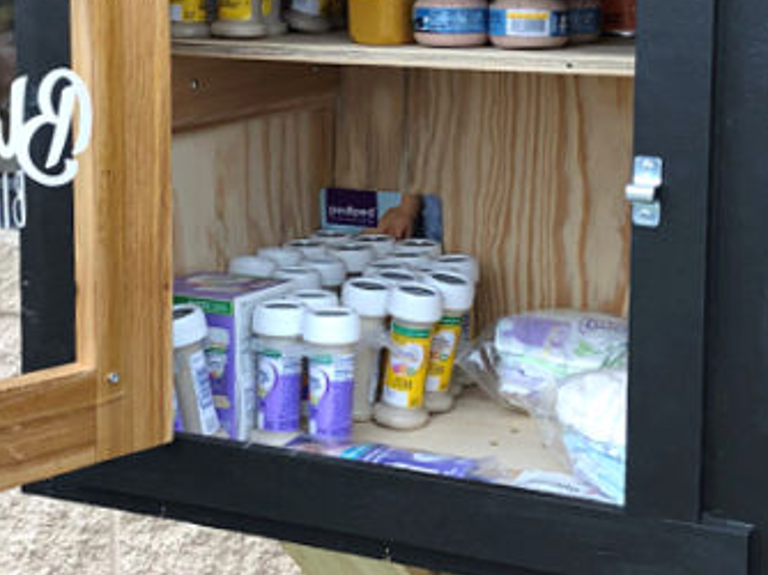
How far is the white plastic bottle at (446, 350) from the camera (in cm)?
163.0
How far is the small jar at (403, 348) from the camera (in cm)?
157.0
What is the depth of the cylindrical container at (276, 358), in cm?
153.9
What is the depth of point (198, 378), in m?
1.517
